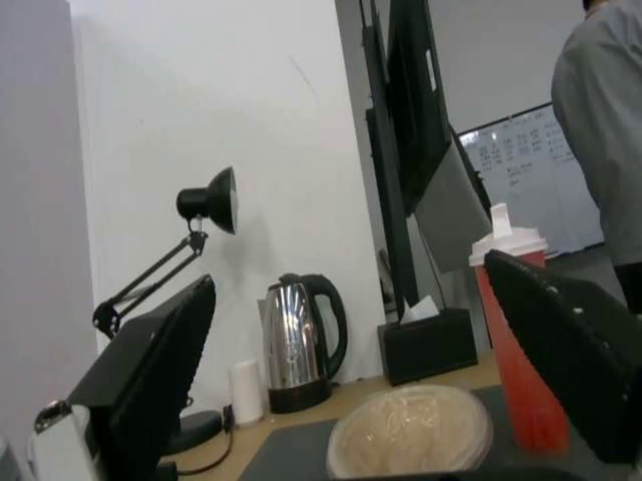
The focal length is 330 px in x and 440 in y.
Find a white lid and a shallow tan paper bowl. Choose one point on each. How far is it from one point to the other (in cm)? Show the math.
White lid: pixel (515, 241), depth ~ 37.5 cm
Shallow tan paper bowl: pixel (413, 429), depth ~ 39.1 cm
Offset across the image ~ 20.3 cm
Depth offset = 39.1 - 37.5 = 1.6 cm
Straight-line distance = sqrt(offset across the image**2 + depth offset**2) = sqrt(20.3**2 + 1.6**2) = 20.4 cm
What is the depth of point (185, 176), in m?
0.976
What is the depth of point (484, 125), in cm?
276.4
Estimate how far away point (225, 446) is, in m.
0.635
